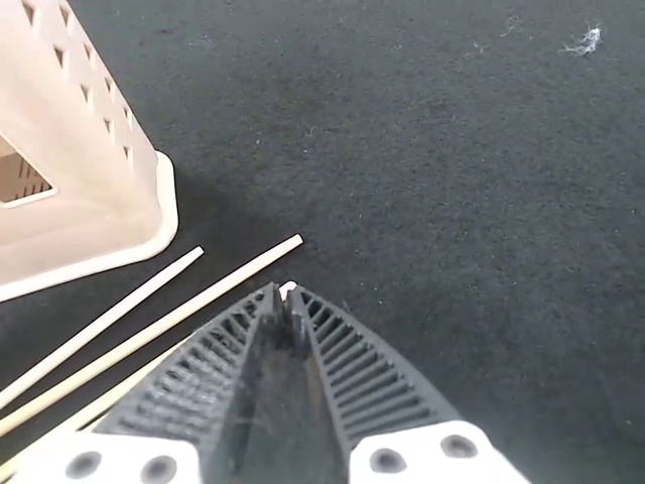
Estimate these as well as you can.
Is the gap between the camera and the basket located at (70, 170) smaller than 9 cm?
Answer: No
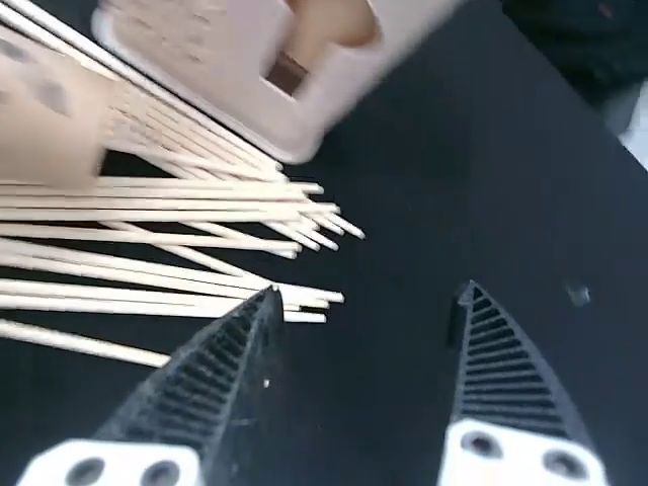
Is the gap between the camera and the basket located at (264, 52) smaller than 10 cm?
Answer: No
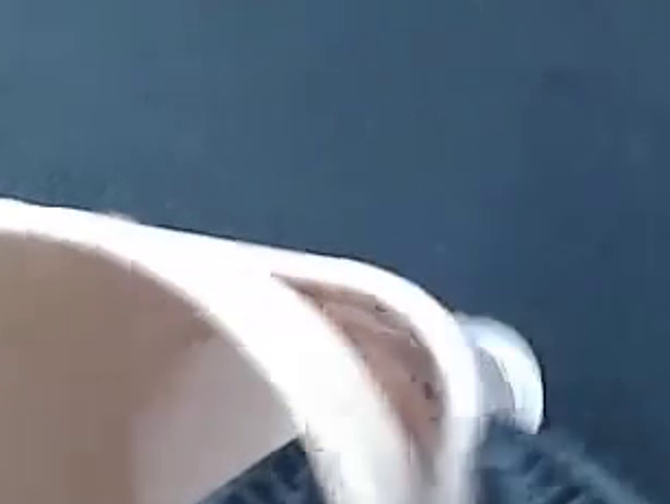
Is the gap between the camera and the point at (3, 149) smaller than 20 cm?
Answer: No
